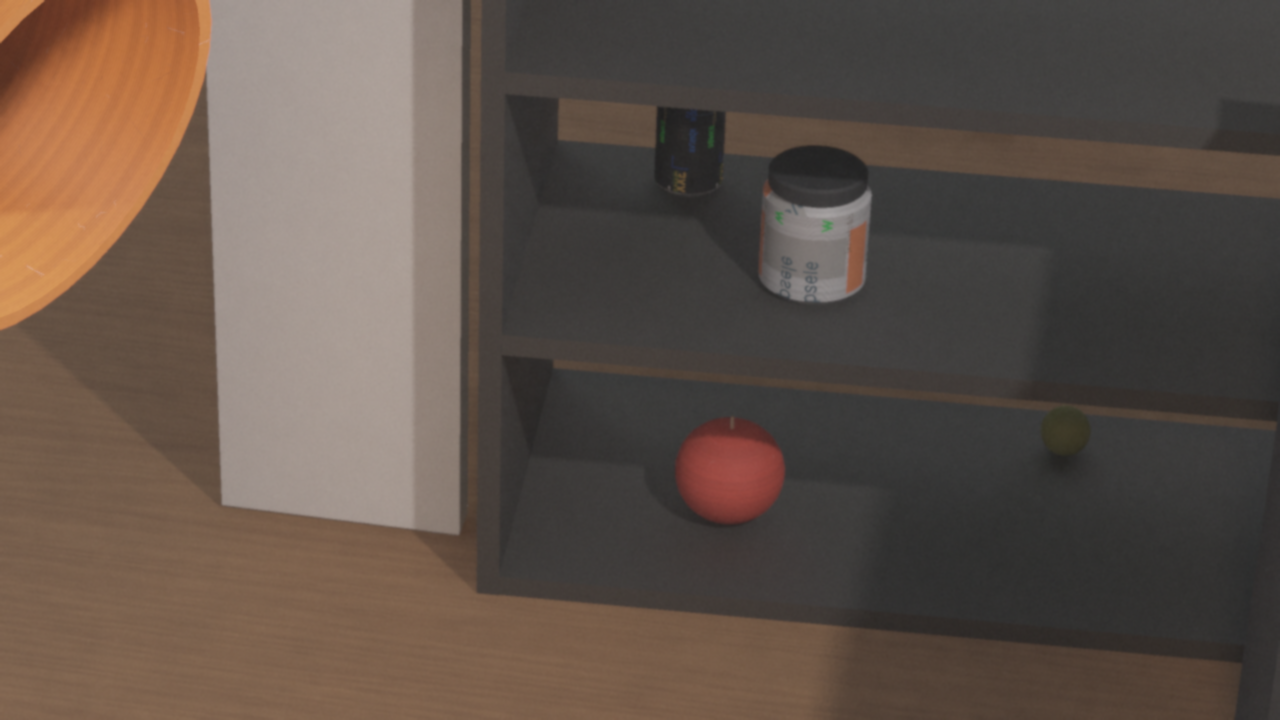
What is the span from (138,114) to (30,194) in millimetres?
24

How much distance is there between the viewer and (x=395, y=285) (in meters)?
2.69

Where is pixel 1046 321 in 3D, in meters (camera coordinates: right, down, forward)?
(0.295, -0.028, 2.661)

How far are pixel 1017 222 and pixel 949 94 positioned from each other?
302mm

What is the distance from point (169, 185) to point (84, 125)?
262.3 cm

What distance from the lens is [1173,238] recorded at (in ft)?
9.09

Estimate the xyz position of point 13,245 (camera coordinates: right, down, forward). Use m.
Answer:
(-0.112, -0.020, 0.653)

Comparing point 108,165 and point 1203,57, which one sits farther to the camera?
point 1203,57

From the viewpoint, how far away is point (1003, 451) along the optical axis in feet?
9.51

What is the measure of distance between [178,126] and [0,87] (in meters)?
0.04

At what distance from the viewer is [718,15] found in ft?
8.52

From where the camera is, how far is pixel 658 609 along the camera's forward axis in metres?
2.73

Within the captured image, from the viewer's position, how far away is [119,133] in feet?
2.16

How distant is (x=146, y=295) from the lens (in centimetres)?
309.8

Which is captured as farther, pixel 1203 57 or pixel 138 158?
pixel 1203 57

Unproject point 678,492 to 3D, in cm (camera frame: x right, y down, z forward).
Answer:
(3.0, 10.3, 283.6)

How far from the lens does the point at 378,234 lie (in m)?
2.67

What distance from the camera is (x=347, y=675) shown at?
2.65 m

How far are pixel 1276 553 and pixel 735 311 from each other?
0.54 meters

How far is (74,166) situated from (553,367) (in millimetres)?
2359
